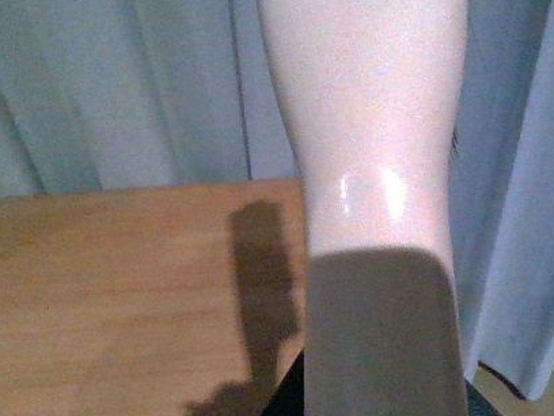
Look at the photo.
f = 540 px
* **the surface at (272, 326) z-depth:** 52.9cm
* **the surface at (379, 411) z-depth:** 6.6cm
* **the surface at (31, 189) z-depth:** 74.0cm
